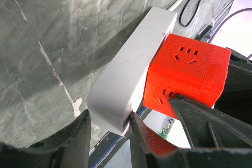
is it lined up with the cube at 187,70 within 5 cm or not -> nope
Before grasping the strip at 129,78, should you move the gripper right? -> yep
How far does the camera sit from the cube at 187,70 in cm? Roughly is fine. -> 14 cm
